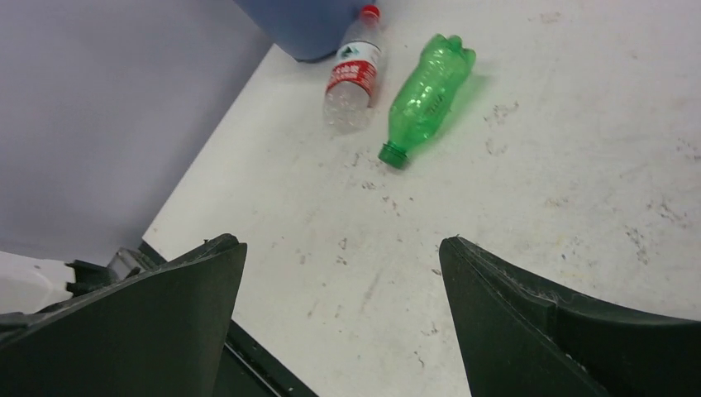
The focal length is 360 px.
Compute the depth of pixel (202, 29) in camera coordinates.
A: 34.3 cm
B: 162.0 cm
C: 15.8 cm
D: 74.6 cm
D
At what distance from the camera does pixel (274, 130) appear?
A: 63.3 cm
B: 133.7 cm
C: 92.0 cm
A
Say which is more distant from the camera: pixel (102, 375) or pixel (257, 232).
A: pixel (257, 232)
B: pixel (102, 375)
A
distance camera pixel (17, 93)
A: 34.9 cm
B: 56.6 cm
B
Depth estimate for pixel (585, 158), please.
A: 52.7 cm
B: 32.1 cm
B
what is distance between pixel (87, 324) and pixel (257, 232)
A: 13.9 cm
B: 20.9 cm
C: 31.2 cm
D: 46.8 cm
D
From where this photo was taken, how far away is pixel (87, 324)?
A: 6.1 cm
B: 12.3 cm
A
